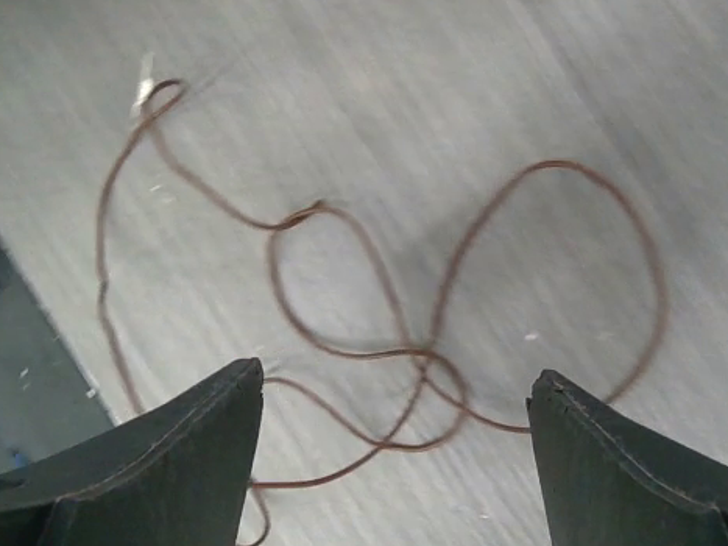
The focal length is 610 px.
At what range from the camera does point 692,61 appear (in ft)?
0.552

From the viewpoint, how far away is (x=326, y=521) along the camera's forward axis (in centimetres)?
23.6

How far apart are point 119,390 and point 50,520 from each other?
0.213 meters

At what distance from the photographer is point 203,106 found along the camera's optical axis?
0.742 feet

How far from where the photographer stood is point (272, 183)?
221mm

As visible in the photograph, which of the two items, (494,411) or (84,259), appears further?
(84,259)

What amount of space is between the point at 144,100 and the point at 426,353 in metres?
0.140

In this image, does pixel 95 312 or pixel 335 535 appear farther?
pixel 95 312

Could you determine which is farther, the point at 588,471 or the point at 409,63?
the point at 409,63

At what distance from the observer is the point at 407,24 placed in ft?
0.641

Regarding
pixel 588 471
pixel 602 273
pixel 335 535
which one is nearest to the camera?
pixel 588 471

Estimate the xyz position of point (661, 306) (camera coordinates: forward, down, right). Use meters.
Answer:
(0.181, 0.010, 0.091)

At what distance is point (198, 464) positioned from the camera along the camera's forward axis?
10.5 cm

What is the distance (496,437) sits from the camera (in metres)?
0.206

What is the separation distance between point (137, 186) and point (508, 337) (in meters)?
0.151

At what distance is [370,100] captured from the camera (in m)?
0.204

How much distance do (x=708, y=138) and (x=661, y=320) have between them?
0.180 ft

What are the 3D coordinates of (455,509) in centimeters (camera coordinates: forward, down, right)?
(21.5, 8.6, 3.3)

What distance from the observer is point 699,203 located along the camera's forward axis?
0.173m

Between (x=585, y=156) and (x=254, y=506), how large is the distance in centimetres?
18.3

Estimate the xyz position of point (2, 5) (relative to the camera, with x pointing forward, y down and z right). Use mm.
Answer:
(251, -104, -140)

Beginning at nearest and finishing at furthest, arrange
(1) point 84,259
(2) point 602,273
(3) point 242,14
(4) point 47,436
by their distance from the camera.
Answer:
(2) point 602,273
(3) point 242,14
(1) point 84,259
(4) point 47,436

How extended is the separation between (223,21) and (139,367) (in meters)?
0.139
